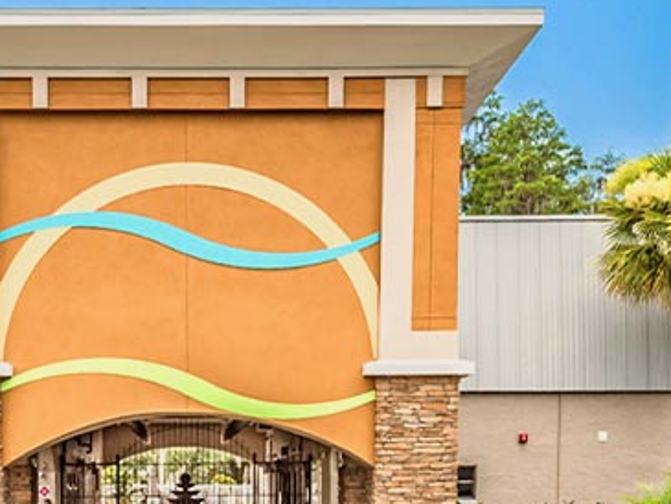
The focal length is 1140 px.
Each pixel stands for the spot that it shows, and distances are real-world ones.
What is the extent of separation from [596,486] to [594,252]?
418 centimetres

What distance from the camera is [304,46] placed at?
1564 centimetres

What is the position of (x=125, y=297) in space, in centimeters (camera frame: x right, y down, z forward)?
(-296, 63, 1589)

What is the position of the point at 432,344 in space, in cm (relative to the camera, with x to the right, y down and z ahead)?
(136, 132, 1641)

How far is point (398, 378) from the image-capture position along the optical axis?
16276 mm

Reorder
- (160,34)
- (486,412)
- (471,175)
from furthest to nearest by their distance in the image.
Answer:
(471,175) → (486,412) → (160,34)

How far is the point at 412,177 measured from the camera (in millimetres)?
16459

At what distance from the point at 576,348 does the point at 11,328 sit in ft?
34.2

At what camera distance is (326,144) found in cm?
1644

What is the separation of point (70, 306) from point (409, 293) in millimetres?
4807

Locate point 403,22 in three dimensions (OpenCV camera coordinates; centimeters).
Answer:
(87, -301, 1535)

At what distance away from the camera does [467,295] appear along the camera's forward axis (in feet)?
69.2

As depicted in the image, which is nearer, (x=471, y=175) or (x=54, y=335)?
(x=54, y=335)

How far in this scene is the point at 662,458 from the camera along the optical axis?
21.2 meters

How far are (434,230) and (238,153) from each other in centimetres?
300

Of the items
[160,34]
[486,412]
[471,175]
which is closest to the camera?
[160,34]

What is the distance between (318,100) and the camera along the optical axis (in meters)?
16.3

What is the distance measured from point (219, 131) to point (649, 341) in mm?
9418

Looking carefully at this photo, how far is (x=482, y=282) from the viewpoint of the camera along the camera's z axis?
21157 millimetres

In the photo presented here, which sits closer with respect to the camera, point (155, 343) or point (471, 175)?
point (155, 343)

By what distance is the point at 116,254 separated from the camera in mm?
15909

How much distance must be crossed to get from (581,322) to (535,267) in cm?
127
